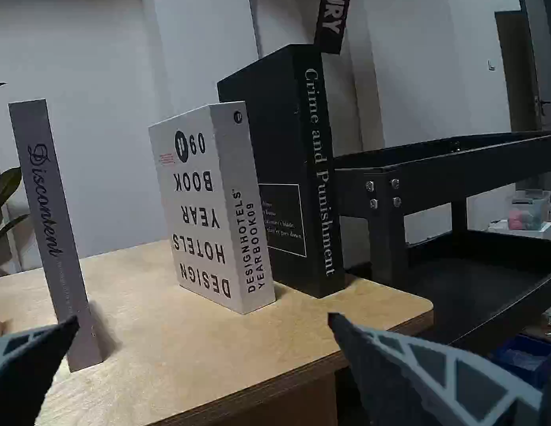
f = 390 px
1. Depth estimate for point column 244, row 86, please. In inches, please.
18.6
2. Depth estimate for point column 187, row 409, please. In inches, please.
10.1
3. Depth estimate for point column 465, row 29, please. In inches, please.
123.2
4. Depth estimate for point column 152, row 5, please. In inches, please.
65.2
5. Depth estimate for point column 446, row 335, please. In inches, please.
24.6
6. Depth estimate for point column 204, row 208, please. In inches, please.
16.3
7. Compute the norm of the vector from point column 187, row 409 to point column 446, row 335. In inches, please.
19.8
